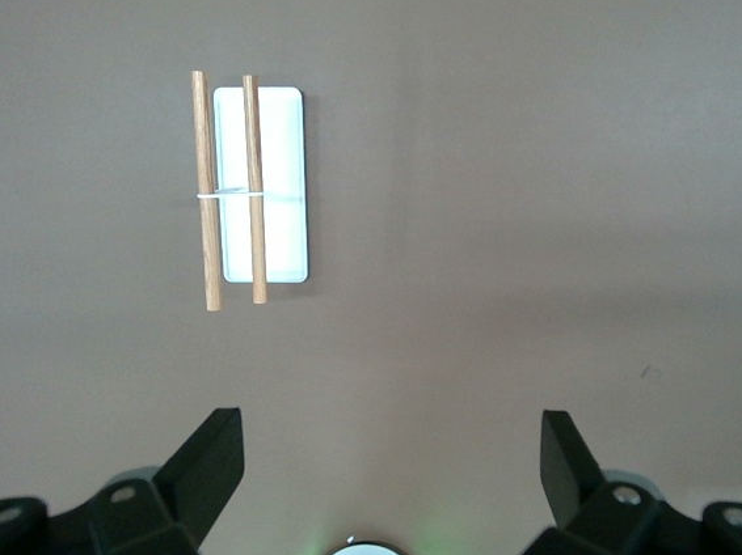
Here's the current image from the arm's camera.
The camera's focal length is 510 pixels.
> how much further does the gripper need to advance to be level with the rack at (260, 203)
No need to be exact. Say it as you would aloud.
Thirty-nine centimetres.
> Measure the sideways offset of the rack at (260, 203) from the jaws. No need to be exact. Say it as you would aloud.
Left: seventeen centimetres.
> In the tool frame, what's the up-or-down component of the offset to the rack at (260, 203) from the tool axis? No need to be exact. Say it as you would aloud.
Up: eight centimetres.
